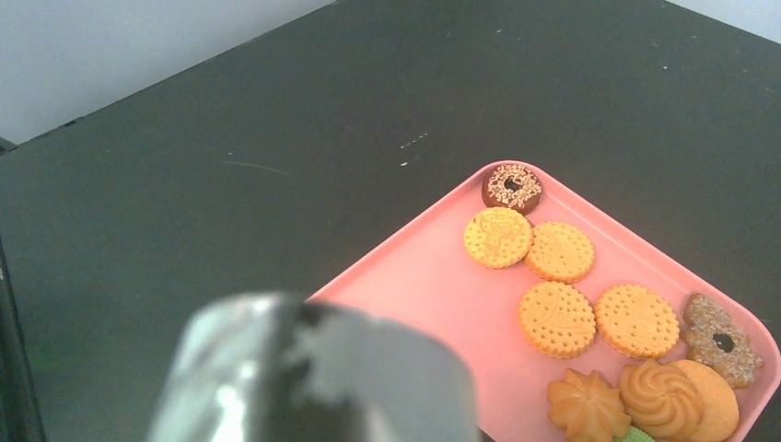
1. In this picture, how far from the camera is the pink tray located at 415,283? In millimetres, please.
~281 millimetres
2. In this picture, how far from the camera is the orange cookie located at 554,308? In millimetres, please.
~252 millimetres
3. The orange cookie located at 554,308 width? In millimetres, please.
~47 millimetres
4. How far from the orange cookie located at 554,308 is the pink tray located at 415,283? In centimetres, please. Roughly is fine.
~9 centimetres
